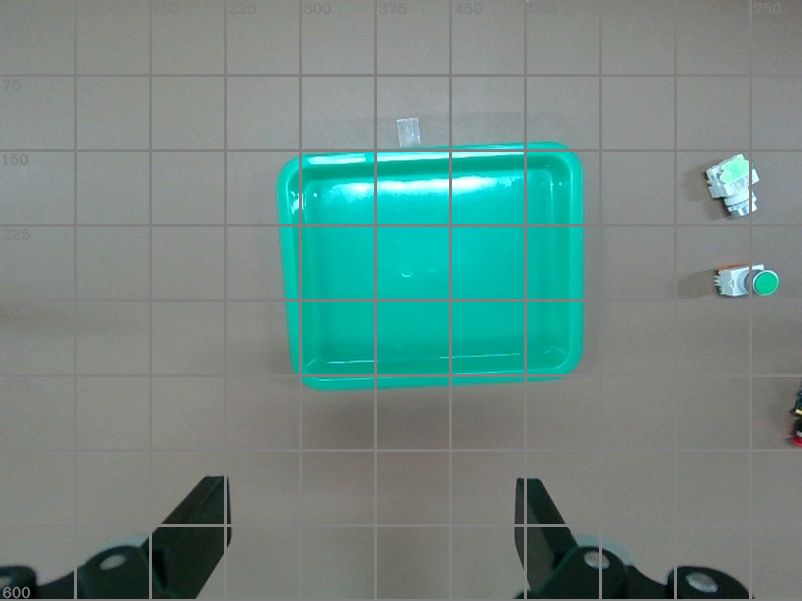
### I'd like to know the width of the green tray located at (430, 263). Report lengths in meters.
0.331 m.

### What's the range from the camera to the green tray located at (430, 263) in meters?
0.565 m.

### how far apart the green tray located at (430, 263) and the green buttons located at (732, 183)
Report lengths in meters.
0.348 m.

